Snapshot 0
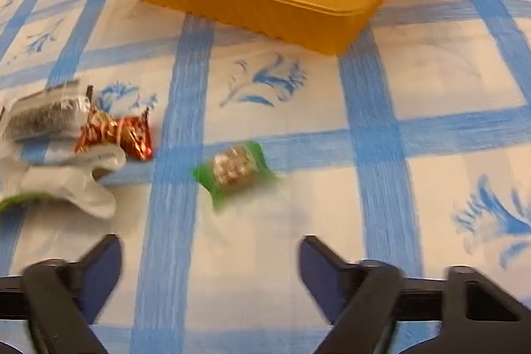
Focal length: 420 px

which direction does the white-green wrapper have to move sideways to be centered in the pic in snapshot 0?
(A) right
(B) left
A
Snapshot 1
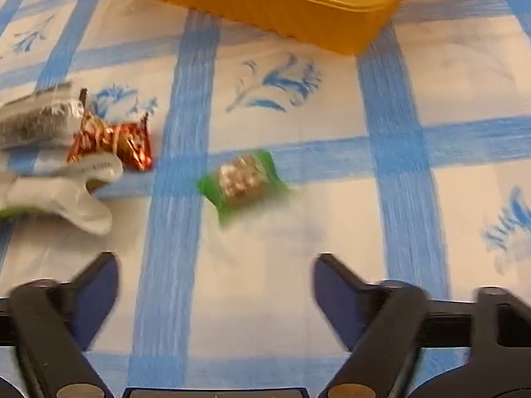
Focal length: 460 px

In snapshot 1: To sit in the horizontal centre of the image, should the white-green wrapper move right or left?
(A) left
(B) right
B
